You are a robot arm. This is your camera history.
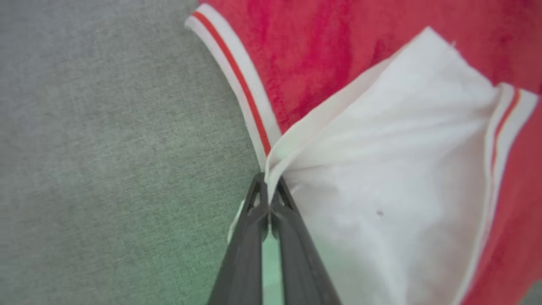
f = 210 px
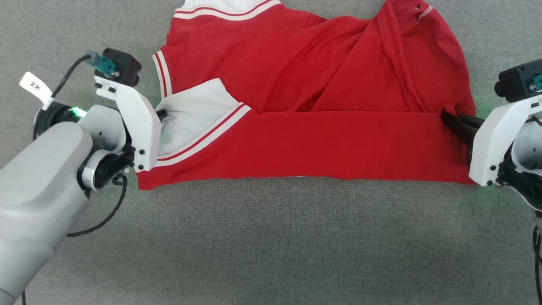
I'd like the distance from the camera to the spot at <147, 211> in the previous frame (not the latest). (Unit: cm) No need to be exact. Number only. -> 12
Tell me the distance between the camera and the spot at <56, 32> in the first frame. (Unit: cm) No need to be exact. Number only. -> 13
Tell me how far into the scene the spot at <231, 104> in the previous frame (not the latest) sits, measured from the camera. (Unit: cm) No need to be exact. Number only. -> 12
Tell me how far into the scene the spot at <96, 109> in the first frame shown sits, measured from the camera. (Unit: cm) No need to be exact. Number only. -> 13
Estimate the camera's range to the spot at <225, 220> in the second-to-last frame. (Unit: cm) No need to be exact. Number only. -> 12
